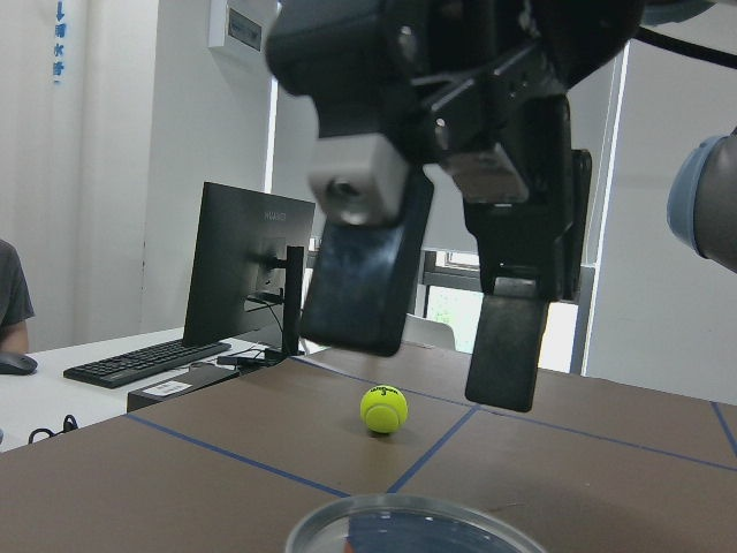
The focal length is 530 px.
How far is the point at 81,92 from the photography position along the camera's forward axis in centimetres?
230.6

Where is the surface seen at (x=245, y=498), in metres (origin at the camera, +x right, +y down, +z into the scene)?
(-0.129, 0.231, 0.563)

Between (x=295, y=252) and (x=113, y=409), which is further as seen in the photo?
(x=295, y=252)

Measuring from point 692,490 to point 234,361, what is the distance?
0.925 m

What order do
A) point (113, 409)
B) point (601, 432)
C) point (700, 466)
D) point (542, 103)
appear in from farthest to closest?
point (113, 409) → point (601, 432) → point (700, 466) → point (542, 103)

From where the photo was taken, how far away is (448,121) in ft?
0.524

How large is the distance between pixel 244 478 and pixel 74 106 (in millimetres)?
2248

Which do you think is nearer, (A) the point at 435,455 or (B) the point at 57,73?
(A) the point at 435,455

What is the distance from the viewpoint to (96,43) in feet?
7.558

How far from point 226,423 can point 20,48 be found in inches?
90.38

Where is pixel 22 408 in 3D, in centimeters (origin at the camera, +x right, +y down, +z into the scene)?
(-63.0, 23.6, 96.8)

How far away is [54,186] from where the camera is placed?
2.323 meters

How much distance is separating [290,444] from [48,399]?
601mm

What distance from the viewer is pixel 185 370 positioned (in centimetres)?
128.8

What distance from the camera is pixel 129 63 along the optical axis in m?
2.239

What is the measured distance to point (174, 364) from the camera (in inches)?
50.92

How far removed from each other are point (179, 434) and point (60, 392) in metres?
0.516

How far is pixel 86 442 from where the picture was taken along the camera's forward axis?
0.652 metres

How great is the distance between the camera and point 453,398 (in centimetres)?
96.5

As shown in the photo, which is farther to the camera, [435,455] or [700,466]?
[700,466]

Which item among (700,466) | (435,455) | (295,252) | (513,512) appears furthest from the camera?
(295,252)

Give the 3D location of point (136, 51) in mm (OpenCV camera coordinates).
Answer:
(-968, -949, 2224)

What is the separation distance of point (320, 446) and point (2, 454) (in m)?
0.366
